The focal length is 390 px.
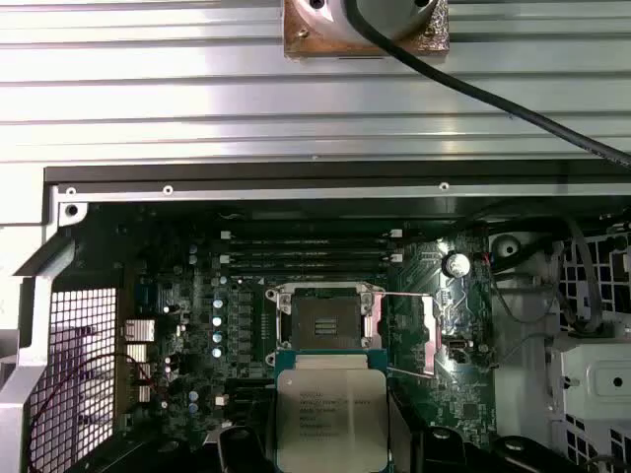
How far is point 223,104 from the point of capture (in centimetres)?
37.6

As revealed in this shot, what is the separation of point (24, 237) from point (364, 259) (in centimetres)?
23.8

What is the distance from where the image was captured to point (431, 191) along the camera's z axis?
193 millimetres

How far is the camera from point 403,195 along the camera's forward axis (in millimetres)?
193

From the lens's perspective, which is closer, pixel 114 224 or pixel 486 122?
pixel 114 224

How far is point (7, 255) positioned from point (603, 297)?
0.383m

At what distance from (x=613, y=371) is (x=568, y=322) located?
8.1cm

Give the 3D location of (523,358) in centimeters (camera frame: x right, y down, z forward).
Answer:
(18.5, 10.5, 34.6)

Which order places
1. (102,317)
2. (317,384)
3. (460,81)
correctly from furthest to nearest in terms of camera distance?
(460,81), (102,317), (317,384)

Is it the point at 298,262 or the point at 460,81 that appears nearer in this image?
the point at 298,262

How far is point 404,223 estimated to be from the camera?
0.340m

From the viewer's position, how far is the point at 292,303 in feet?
1.099

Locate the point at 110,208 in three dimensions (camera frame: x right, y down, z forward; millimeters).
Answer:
(-128, -21, 241)

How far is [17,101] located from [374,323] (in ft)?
1.319

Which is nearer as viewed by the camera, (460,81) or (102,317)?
(102,317)

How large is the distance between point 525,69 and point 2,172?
0.424 m

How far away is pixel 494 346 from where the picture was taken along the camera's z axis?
33.1 centimetres

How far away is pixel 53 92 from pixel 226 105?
0.171 metres

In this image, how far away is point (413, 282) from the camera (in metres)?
0.338

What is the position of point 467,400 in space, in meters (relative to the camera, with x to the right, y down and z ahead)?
(0.129, 0.136, 0.329)

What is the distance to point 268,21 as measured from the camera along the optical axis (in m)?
0.380

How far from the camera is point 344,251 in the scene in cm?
33.8

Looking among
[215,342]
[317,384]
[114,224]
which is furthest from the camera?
[215,342]
